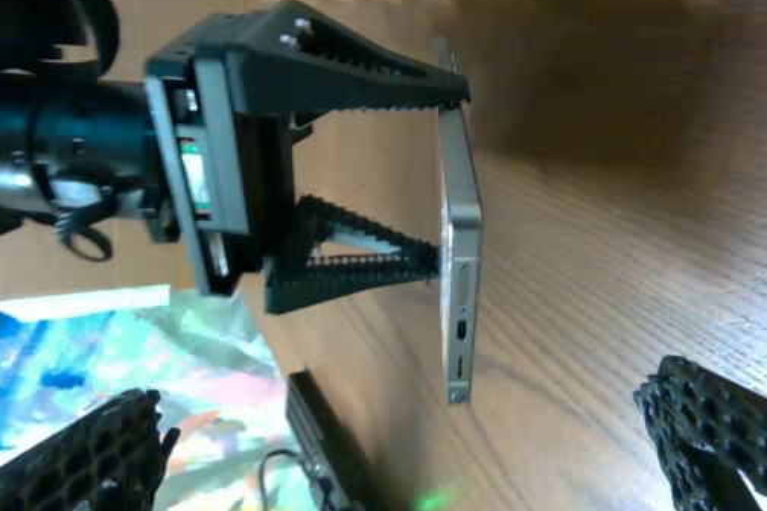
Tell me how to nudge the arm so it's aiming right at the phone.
Right 2 cm, then up 3 cm
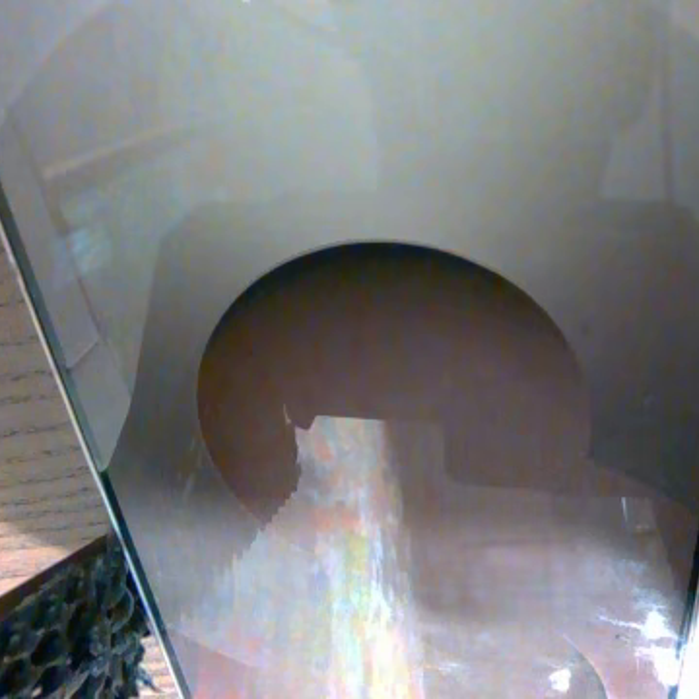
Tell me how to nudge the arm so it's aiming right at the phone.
Left 1 cm, then up 5 cm
